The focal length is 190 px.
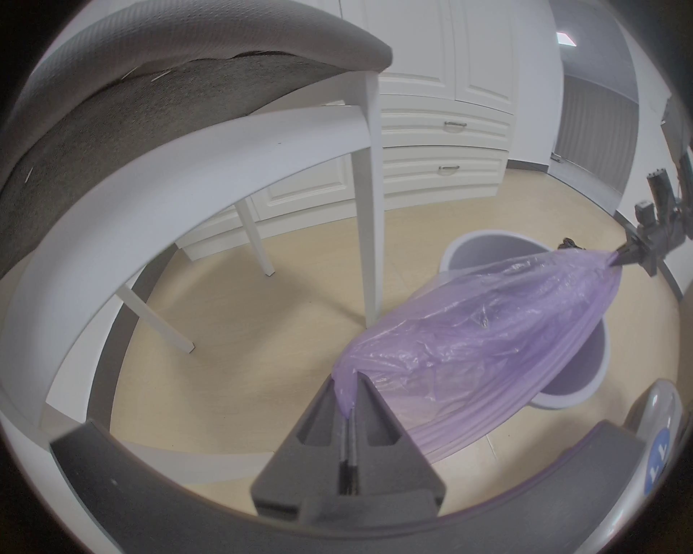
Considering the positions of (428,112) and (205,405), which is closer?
(205,405)

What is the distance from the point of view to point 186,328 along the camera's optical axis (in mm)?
454

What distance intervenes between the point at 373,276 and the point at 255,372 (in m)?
0.325

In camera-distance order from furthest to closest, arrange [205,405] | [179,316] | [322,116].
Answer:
[179,316]
[205,405]
[322,116]

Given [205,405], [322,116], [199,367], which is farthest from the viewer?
[199,367]

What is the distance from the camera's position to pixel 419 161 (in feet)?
2.058

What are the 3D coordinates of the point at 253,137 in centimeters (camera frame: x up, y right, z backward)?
(6.7, -4.4, -7.0)

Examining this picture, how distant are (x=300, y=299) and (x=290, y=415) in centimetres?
28.0

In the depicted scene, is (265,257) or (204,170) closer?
(204,170)

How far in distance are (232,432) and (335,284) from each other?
423 mm

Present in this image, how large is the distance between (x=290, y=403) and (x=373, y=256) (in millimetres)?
310

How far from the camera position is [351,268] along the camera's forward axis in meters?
0.548

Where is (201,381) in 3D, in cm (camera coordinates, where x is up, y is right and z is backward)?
(-24.8, -34.3, -34.0)

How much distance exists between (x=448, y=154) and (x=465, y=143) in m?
0.097

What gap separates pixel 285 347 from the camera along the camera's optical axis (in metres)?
0.391

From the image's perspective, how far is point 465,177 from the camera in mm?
703

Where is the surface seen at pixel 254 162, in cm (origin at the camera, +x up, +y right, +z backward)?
(5.6, -4.4, -7.6)

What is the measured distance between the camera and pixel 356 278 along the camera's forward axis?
515 millimetres

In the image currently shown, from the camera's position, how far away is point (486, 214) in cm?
69.0

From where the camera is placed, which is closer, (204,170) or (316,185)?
(204,170)

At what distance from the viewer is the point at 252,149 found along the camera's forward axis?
7.2 cm

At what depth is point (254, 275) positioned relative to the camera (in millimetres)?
578

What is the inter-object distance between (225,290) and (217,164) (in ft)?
1.961
